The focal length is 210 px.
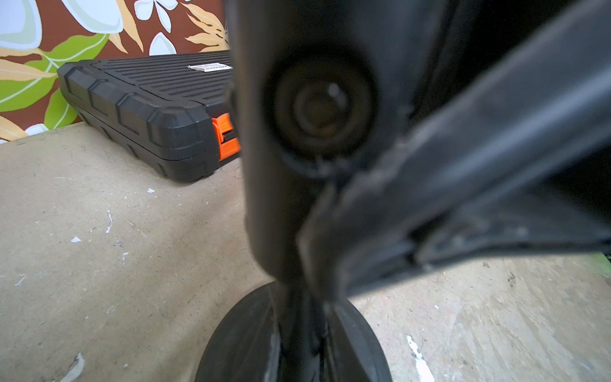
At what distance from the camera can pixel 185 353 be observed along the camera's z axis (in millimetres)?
133

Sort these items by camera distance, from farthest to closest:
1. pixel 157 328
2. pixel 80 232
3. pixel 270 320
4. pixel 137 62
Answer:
pixel 137 62 > pixel 80 232 > pixel 157 328 > pixel 270 320

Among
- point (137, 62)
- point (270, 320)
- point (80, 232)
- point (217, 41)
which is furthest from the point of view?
point (217, 41)

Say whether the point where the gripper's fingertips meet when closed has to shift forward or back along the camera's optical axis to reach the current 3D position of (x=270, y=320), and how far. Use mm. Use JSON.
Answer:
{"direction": "back", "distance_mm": 18}

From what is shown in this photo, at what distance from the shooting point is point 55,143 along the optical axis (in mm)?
290

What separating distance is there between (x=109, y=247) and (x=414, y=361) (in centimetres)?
25.0

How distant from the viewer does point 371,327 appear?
156 millimetres

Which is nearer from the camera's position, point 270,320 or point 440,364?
point 270,320

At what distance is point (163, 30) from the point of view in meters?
0.448

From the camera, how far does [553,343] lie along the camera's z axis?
6.35 inches

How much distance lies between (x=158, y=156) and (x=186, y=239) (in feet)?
0.286

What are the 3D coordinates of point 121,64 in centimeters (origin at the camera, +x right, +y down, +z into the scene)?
(-27.4, -17.4, 32.2)

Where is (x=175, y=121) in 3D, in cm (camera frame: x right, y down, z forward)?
(-12.4, -6.0, 20.8)

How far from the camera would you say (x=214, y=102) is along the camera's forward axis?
0.791ft

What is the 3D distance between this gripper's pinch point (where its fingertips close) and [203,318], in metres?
0.095

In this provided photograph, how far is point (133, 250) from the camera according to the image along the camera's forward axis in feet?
0.597

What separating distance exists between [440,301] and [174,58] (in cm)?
51.0

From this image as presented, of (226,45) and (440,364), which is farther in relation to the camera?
(226,45)

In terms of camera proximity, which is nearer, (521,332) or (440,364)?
(440,364)

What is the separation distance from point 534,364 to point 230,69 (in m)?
0.476

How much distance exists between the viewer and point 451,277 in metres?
0.195

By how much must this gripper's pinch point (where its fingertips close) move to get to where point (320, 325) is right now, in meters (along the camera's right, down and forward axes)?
(0.006, -0.008, -0.025)

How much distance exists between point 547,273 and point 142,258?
0.375 m

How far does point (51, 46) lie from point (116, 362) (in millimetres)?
440

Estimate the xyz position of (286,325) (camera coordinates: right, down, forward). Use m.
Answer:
(-0.005, 0.040, 0.067)

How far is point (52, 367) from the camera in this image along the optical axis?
0.122 meters

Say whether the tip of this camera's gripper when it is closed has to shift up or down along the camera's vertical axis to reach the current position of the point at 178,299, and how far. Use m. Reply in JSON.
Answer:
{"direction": "down", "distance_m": 0.026}
